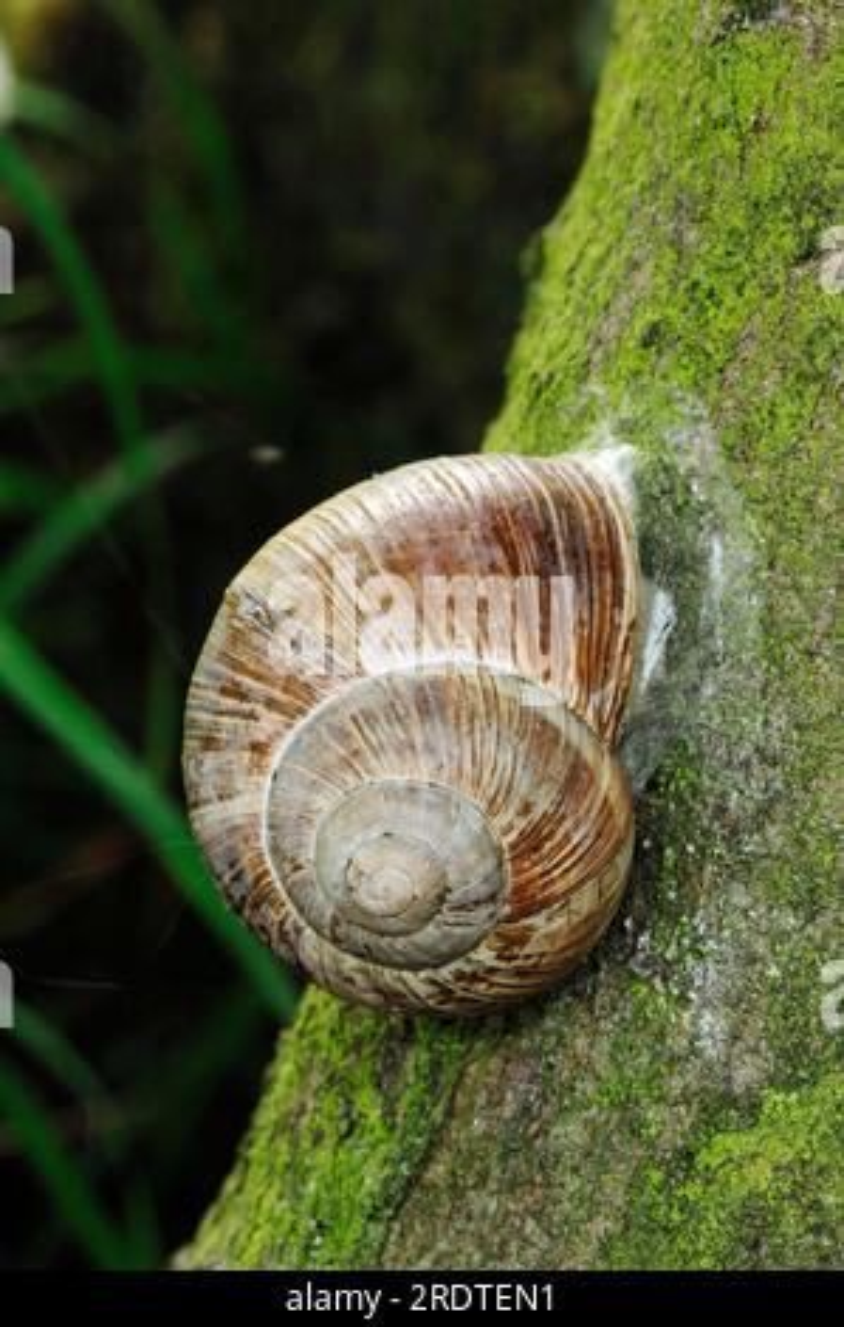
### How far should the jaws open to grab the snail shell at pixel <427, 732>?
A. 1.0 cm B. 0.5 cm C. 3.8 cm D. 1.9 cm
C

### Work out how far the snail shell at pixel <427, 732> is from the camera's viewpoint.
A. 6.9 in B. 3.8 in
A

